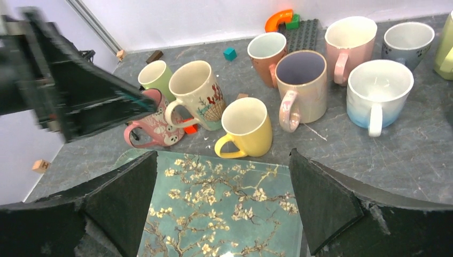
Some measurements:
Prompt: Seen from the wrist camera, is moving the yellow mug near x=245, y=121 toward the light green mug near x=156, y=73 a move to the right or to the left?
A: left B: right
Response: A

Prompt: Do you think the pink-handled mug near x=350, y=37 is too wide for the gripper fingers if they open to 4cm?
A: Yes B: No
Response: A

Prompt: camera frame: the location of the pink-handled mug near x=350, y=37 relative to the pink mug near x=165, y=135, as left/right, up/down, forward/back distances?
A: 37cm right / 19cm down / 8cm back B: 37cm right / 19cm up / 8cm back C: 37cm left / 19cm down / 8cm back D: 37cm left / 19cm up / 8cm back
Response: B

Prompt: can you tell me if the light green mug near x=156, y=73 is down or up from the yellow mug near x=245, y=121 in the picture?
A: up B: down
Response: A

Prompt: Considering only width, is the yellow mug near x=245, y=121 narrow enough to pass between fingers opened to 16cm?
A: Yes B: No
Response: A

